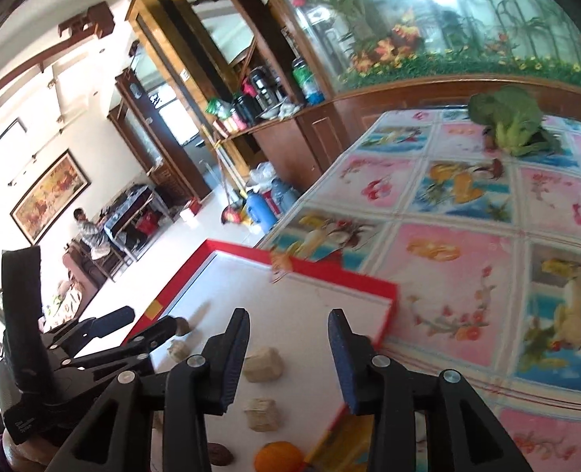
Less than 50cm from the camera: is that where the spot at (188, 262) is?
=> yes
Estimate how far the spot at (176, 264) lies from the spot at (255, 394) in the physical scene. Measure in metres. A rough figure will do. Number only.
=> 2.38
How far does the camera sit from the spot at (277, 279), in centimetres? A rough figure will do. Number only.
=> 25
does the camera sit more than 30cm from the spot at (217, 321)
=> no
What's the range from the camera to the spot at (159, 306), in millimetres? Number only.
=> 277
